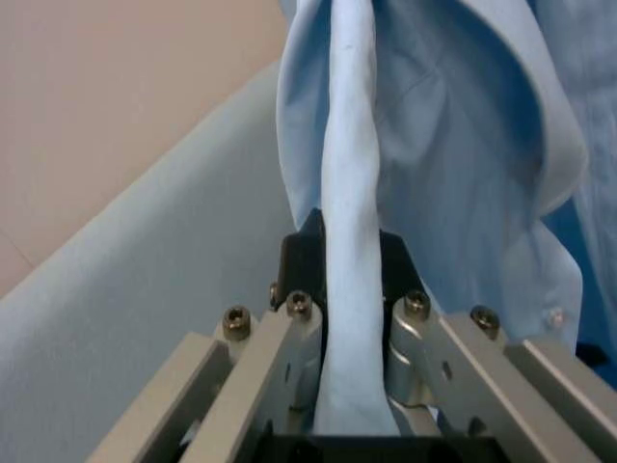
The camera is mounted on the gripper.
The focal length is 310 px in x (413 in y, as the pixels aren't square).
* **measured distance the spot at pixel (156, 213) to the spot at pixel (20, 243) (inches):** 6.9
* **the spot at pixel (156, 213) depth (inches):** 17.9
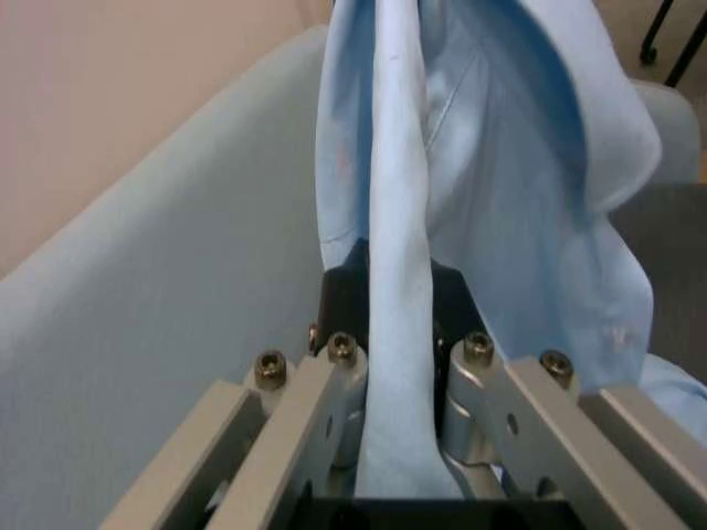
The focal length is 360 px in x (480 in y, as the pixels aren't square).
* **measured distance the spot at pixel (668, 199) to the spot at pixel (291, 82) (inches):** 25.0
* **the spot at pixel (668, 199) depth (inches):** 21.6
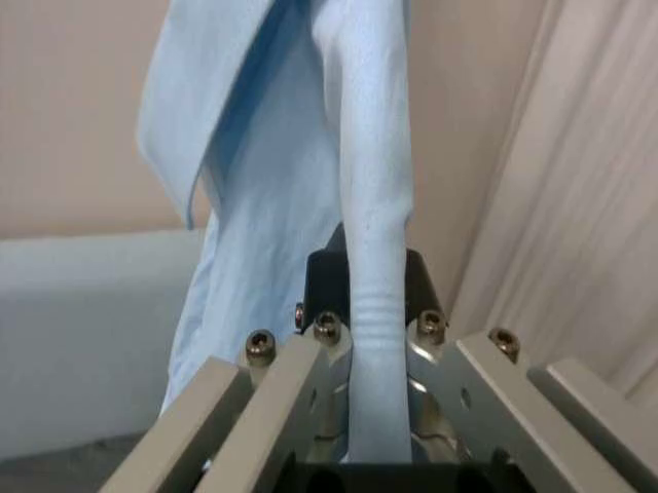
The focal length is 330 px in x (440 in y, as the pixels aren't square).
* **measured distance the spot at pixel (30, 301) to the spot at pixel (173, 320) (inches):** 10.3
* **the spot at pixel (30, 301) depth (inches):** 25.0
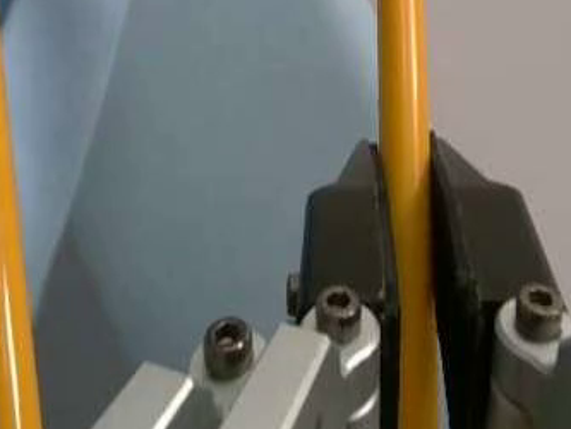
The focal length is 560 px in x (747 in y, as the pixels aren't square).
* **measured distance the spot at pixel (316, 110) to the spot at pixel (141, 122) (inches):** 7.7
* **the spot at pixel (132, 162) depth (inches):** 24.9
